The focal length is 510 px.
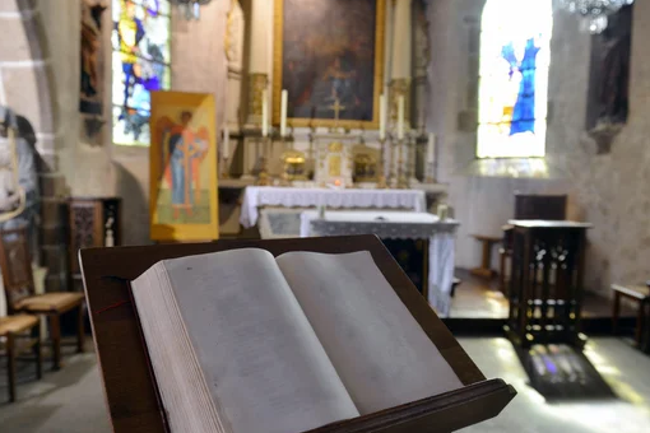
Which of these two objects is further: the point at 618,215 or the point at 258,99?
the point at 258,99

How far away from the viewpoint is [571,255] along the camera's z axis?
13.6ft

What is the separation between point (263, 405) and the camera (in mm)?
603

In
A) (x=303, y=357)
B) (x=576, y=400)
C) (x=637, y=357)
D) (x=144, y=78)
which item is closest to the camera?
(x=303, y=357)

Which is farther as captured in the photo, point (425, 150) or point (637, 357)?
point (425, 150)

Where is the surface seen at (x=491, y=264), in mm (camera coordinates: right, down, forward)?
(2341, 675, 7272)

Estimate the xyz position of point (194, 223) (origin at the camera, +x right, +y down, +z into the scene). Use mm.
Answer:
(-1358, 73, 5269)

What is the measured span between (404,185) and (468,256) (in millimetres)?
1409

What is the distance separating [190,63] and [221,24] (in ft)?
2.64

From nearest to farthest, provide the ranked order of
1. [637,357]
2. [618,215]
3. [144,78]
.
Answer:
1. [637,357]
2. [618,215]
3. [144,78]

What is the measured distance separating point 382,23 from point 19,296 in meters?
6.58

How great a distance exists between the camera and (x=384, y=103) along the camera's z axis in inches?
278

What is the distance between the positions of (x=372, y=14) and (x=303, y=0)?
1.11 metres

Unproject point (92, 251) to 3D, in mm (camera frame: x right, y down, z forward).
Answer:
(-350, 53, 758)

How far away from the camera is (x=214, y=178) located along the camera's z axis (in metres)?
5.36

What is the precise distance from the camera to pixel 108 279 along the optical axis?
737 millimetres

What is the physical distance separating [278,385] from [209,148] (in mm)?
4985

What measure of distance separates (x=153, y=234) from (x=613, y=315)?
14.3 ft

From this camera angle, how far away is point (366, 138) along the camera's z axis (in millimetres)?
7913

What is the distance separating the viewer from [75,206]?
4306mm

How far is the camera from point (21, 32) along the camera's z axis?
13.4ft

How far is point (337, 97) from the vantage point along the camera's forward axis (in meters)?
8.02
